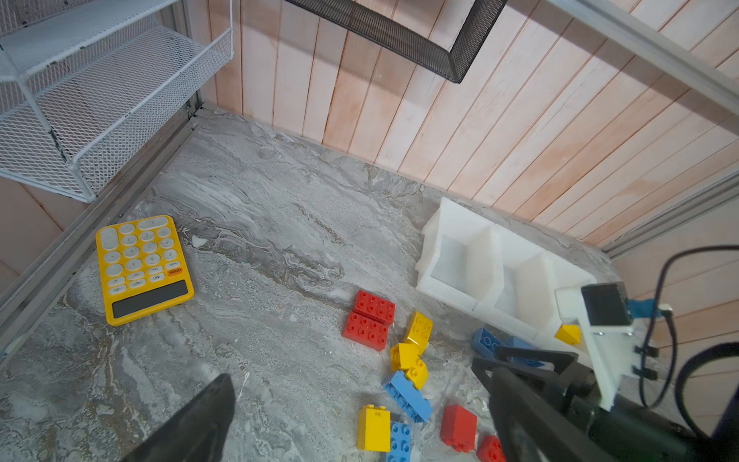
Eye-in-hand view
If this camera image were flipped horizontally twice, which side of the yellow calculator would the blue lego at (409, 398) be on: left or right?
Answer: right
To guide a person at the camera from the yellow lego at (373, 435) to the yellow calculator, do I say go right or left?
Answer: left
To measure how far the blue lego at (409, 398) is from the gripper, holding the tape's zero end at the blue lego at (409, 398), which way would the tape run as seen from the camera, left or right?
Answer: left
